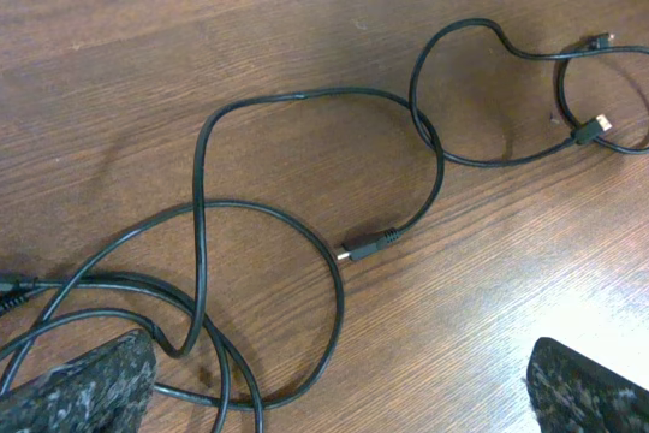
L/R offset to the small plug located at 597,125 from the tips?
Right: 23.9 cm

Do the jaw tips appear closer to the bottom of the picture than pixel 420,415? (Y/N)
N

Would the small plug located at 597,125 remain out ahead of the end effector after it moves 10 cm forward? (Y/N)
Y

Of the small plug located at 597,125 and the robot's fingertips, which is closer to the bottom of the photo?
The robot's fingertips

